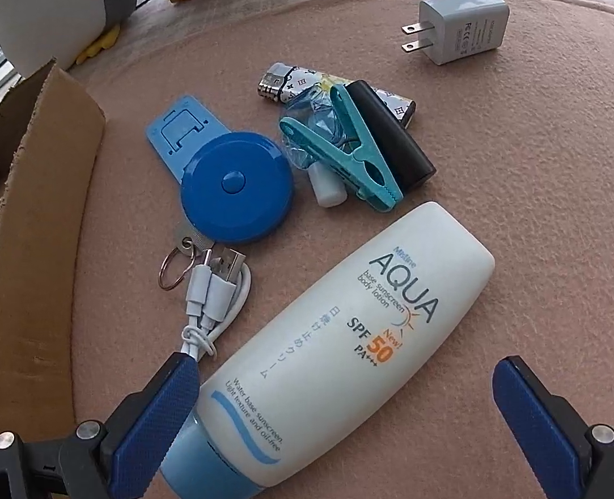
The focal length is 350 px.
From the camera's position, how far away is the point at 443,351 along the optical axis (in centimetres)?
11.9

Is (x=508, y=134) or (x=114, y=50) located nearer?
(x=508, y=134)

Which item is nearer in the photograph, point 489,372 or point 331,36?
point 489,372

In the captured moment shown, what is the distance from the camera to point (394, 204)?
0.13 meters

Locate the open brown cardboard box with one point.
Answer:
[31,224]

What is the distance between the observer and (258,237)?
0.14 metres

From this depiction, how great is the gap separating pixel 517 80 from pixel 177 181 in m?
0.19

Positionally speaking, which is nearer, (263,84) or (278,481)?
(278,481)

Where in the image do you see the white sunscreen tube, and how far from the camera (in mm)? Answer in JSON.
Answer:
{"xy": [337, 343], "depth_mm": 104}

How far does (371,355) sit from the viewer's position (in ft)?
0.33

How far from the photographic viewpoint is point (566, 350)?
106 mm

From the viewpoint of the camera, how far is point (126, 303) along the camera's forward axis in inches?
6.20

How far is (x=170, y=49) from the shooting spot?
8.83 inches

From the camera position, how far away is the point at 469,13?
0.13m

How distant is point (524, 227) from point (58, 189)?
235 millimetres

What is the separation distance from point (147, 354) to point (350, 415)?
0.10 metres

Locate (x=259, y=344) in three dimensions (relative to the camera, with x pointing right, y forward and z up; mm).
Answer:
(-16, 112, -31)

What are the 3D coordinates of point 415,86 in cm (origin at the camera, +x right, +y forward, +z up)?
(5.4, 16.1, 8.5)

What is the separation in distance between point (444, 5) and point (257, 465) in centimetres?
21.2
